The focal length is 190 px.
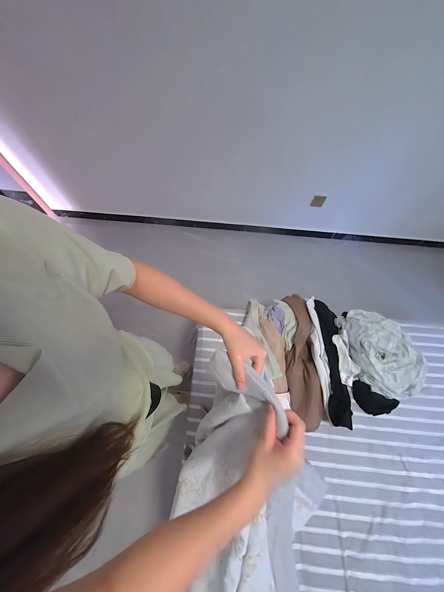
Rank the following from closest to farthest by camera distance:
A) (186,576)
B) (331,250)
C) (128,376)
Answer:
1. (186,576)
2. (128,376)
3. (331,250)

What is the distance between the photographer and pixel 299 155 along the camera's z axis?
1054 mm

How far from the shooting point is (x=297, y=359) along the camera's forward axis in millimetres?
799

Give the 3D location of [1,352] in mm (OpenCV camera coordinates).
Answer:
(-177, 45, 155)

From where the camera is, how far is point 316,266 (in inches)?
71.38

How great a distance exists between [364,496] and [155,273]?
1022 mm

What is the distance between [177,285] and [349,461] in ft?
2.99

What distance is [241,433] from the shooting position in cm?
36.2

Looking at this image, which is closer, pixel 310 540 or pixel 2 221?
pixel 2 221

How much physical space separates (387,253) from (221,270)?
1.46 meters

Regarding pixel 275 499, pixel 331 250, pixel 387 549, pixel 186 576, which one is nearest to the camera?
pixel 186 576

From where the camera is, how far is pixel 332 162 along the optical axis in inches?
46.62

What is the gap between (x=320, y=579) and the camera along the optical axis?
0.60 metres

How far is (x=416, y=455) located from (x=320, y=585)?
0.53 metres

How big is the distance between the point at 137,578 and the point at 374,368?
90.4 cm

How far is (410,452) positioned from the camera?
2.391ft

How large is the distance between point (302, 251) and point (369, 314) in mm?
1006

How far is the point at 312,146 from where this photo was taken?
1.00 meters

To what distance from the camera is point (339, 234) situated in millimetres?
1717

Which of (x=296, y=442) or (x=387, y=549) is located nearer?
(x=296, y=442)

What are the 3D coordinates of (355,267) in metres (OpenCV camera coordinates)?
(1.204, -0.260, 1.750)

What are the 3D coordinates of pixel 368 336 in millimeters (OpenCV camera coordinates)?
(623, 173, 823)

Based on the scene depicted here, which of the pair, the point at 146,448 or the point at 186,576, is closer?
the point at 186,576
